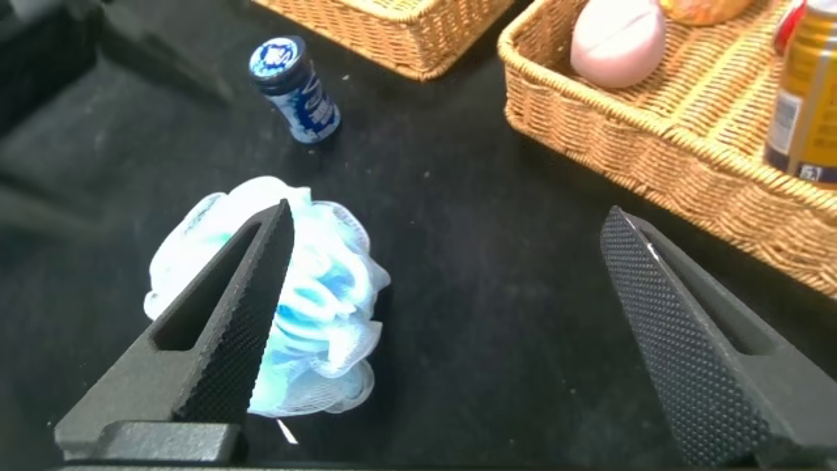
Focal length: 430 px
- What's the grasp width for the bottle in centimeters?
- Close to 4.3 cm.
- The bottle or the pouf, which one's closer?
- Closer: the pouf
